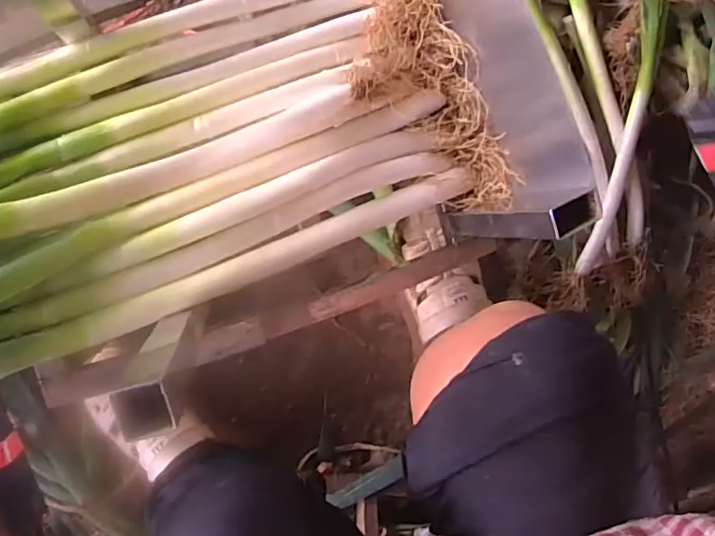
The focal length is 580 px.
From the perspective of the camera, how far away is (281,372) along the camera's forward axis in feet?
2.13

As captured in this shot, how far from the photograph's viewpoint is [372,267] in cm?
66.4

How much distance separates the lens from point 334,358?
2.173ft

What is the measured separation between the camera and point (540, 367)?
0.25 meters

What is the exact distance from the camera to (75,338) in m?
0.38

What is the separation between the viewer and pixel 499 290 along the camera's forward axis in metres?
0.69

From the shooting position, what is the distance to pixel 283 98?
16.35 inches

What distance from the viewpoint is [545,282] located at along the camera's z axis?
71.2 cm

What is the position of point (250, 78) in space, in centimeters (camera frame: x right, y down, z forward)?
(-7.7, -14.2, 41.3)

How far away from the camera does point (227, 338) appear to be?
1.446 feet
